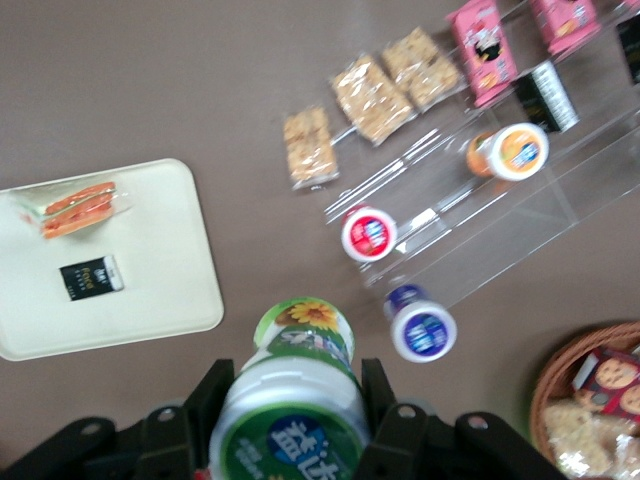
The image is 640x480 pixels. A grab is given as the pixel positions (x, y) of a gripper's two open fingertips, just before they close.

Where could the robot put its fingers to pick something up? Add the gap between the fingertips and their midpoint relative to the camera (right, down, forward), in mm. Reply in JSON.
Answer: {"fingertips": [[382, 340], [453, 303]], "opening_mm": 80, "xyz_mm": [94, 82, 387]}

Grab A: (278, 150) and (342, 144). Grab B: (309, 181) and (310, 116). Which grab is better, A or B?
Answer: A

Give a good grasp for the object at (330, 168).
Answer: [[281, 153], [338, 140]]

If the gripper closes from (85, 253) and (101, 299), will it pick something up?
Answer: Yes

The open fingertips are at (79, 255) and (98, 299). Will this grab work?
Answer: Yes

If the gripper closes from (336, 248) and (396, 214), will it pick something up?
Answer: Yes

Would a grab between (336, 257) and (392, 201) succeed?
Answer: Yes

